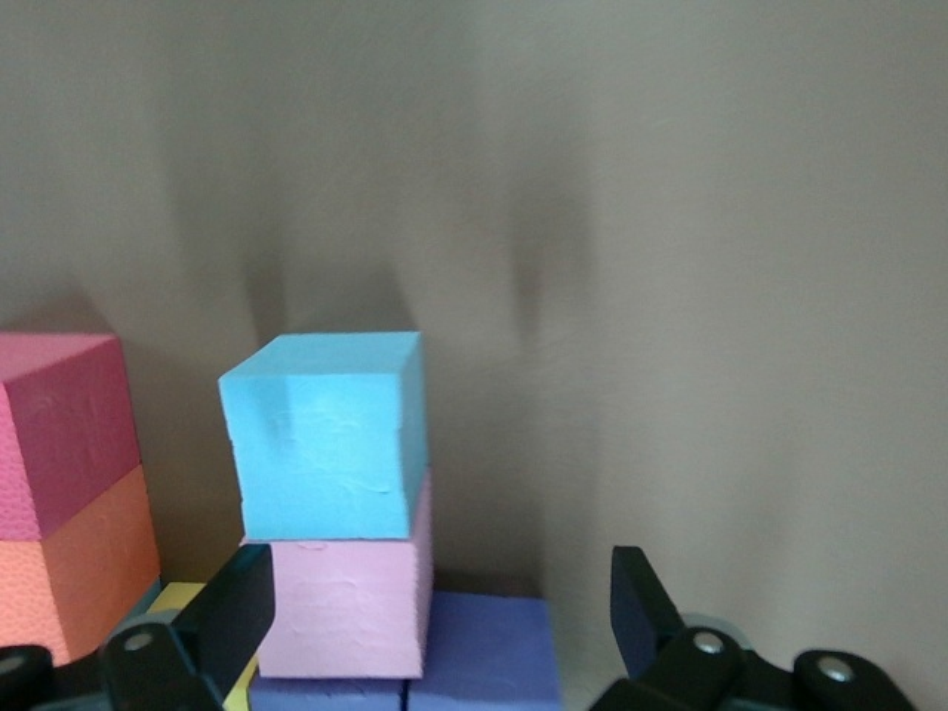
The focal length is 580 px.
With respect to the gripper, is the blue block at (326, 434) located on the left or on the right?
The answer is left.
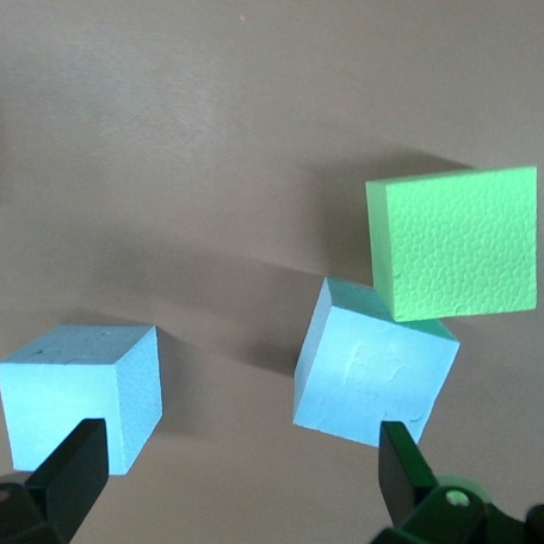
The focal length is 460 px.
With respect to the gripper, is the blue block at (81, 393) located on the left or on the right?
The answer is left.
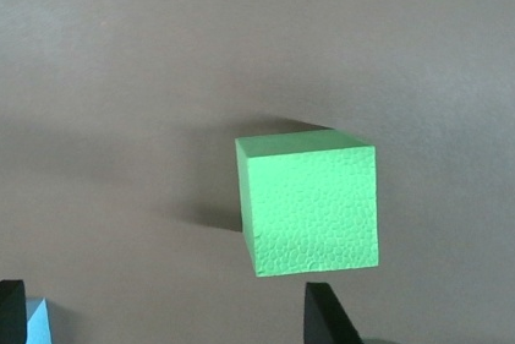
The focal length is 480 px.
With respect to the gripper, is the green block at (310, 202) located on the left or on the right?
The answer is right.
